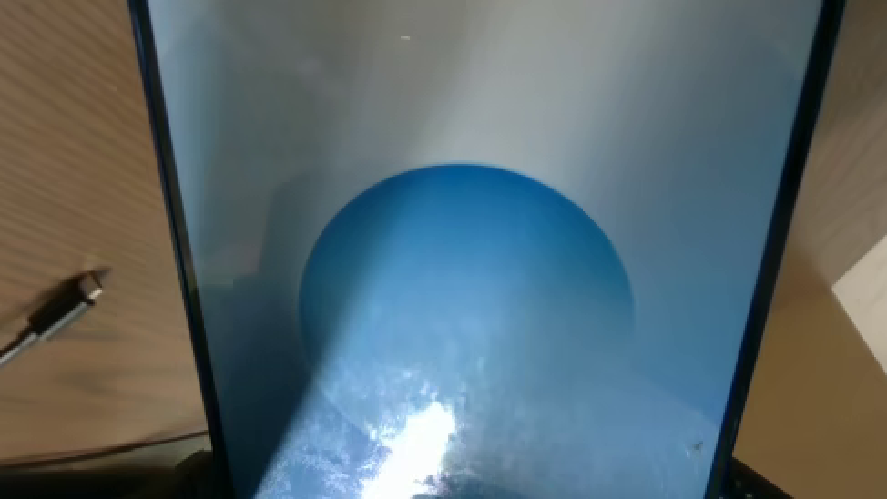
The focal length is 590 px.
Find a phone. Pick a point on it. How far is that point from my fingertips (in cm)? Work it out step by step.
Where the fingertips would meet: pixel (465, 487), depth ~ 9.5 cm
Phone: pixel (485, 133), depth ~ 6.8 cm
Forward = object depth - fingertip depth = 6.8 - 9.5 = -2.7 cm
Right of the fingertips ~ 0.3 cm
Down from the fingertips ~ -5.0 cm
Distance = sqrt(forward**2 + right**2 + down**2) = sqrt((-2.7)**2 + 0.3**2 + (-5.0)**2) = 5.7 cm
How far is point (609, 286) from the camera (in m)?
0.074
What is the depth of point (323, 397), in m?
0.083
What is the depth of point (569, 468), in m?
0.085
